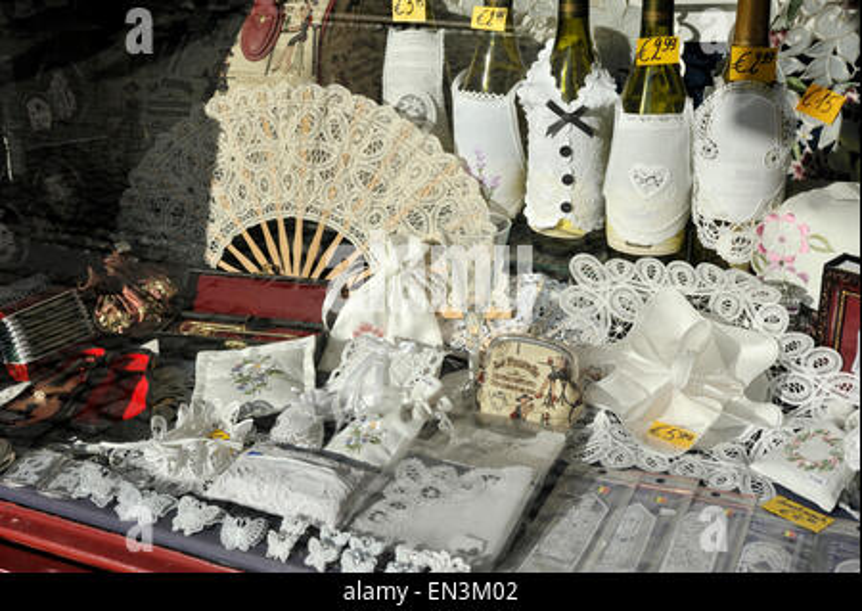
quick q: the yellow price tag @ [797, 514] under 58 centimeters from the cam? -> No.
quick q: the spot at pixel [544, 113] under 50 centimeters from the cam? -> No.
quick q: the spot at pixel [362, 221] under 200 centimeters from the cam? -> Yes.
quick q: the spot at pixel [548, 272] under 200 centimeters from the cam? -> Yes.
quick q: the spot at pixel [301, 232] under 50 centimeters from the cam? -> No.
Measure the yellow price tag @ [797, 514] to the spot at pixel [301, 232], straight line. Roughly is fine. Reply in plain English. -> From the yellow price tag @ [797, 514] to the spot at pixel [301, 232] it is 0.55 meters.
